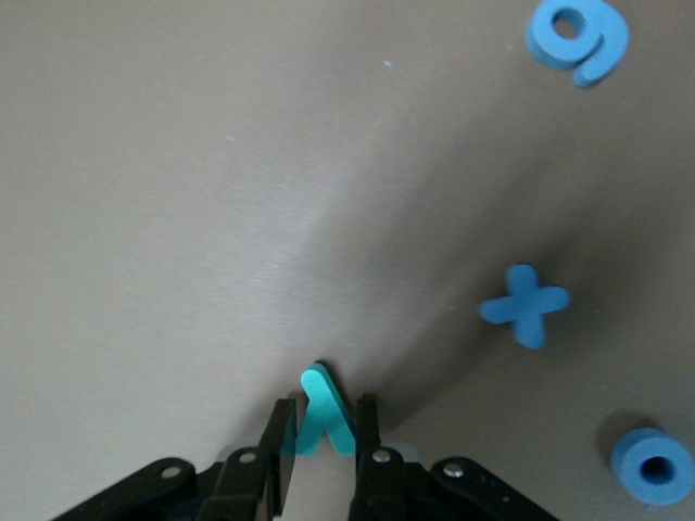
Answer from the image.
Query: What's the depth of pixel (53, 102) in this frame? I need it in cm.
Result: The depth is 16.8 centimeters.
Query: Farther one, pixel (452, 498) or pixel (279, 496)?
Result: Pixel (279, 496) sits farther back.
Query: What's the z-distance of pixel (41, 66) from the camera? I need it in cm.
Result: Somewhere near 16.8 centimeters.
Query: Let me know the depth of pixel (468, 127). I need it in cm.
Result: Maybe 15.4 centimeters.
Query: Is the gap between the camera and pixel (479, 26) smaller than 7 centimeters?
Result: no
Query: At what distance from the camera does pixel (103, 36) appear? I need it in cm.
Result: The camera is 16.5 centimeters from pixel (103, 36).
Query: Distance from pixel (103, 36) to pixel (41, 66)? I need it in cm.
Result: Around 2.9 centimeters, point to point.
